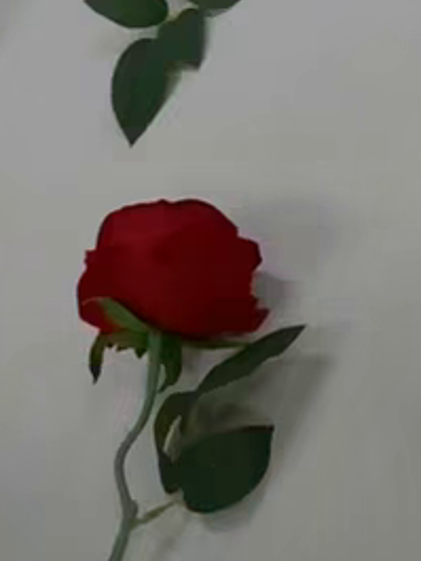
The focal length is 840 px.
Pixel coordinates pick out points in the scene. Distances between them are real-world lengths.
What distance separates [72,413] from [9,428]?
55 millimetres

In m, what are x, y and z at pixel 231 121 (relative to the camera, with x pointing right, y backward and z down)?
(0.013, -0.498, -0.091)

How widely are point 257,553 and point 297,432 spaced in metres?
0.056

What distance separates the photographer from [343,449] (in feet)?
1.134

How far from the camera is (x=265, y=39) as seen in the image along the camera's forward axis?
515 millimetres

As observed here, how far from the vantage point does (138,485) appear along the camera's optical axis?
0.412 metres

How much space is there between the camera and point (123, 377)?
0.456m

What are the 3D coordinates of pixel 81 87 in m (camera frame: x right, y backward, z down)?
(-0.093, -0.633, -0.139)

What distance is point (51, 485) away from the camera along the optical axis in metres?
0.454

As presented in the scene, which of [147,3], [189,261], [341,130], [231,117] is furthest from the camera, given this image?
[147,3]

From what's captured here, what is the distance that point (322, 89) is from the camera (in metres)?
0.460

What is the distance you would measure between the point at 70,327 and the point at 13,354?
0.165 ft

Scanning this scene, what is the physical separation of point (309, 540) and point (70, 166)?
0.345 m

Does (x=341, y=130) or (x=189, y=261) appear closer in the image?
(x=189, y=261)

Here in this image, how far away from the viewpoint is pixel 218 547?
1.190 feet

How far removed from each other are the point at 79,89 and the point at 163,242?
30.1cm

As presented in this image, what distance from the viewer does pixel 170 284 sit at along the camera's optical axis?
0.374m

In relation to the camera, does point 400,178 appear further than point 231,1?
No

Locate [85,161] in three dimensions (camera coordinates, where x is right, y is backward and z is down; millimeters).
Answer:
(-84, -583, -79)

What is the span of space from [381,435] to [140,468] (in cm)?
13.6

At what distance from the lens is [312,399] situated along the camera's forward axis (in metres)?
0.369

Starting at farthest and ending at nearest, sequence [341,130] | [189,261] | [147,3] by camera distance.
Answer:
1. [147,3]
2. [341,130]
3. [189,261]
